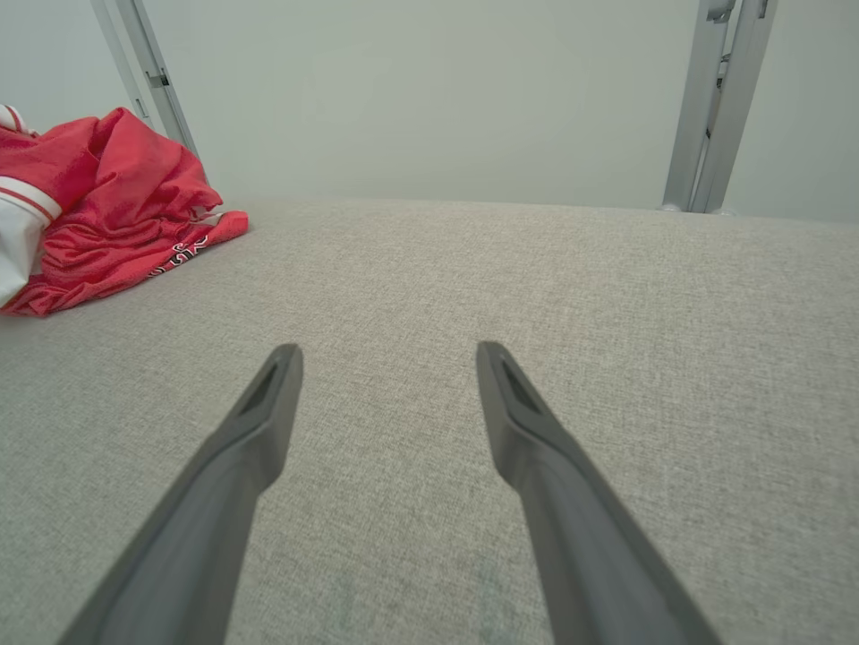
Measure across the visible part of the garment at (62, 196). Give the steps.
Actual size ≈ 15.6 cm
Opposite edges: (57, 310), (66, 123)
Apparent size = √((66 − 57)² + (310 − 123)²) = 187 px
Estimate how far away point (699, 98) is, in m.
0.539
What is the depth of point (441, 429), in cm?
18.6
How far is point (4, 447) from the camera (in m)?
0.238
